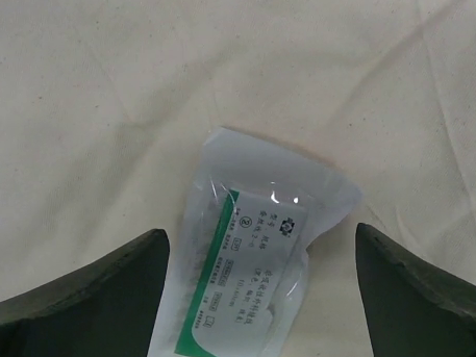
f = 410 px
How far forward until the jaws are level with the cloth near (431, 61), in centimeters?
Around 4.7 cm.

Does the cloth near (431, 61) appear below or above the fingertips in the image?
Above.

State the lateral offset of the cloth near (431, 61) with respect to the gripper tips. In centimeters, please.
Right: 6.2 cm.

